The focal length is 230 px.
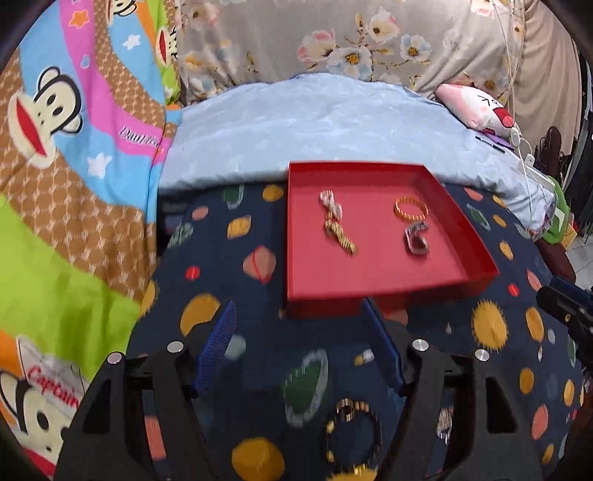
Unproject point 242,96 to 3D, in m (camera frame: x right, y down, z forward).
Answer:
(-0.216, -0.573, 0.757)

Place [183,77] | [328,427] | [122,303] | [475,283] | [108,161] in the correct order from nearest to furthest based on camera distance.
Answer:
[328,427] < [475,283] < [122,303] < [108,161] < [183,77]

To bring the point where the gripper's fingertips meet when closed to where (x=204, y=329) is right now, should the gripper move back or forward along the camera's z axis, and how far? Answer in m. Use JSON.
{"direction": "back", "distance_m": 0.044}

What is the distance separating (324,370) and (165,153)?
0.496 metres

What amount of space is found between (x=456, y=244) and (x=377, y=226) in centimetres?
12.2

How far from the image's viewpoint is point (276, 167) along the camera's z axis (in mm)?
364

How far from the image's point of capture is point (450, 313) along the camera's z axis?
206 millimetres

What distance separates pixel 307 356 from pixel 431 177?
0.326 m

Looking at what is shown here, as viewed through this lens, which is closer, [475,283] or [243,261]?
[475,283]

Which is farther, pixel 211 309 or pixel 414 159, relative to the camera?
pixel 414 159

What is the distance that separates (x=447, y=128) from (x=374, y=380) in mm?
818

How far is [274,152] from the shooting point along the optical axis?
1.312 ft

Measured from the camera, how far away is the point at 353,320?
21.4 cm

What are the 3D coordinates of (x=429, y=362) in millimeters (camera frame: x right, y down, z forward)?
(45, 42, 60)

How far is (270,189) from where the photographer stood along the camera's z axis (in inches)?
14.74

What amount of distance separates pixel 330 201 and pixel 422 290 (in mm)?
193

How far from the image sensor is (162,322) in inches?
8.45

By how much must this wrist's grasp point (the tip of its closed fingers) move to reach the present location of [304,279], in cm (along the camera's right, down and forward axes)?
(0.9, 0.9, 12.2)

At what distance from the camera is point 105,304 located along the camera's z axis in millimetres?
221

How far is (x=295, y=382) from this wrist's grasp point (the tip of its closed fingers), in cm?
10.2

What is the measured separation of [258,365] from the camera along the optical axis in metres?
0.187

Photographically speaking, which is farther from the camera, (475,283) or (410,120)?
(410,120)

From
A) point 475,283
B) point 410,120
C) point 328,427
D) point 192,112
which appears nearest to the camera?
point 328,427

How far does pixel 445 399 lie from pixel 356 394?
0.095 m

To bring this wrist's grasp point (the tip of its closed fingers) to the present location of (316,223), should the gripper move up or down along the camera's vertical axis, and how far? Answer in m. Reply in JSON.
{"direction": "up", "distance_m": 0.059}

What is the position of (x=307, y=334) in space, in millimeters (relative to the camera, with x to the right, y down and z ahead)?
(10, 91, 207)

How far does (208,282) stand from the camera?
0.253 meters
